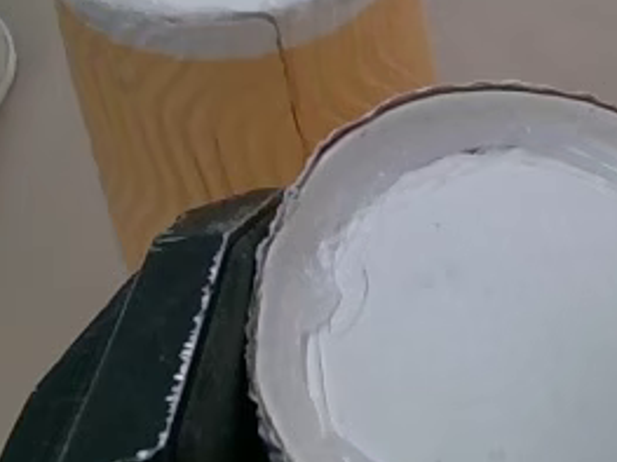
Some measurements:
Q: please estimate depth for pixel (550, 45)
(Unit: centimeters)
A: About 22.4 cm.
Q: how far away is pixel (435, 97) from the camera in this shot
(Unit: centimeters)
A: About 9.2 cm.
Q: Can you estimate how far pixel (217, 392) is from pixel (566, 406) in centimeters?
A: About 2.6 cm.
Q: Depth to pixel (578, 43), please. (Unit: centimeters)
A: About 22.3 cm.
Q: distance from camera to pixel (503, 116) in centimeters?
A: About 8.7 cm.
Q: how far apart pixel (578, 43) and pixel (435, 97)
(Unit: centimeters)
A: About 14.5 cm.
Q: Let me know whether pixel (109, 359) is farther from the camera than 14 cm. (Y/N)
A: N.
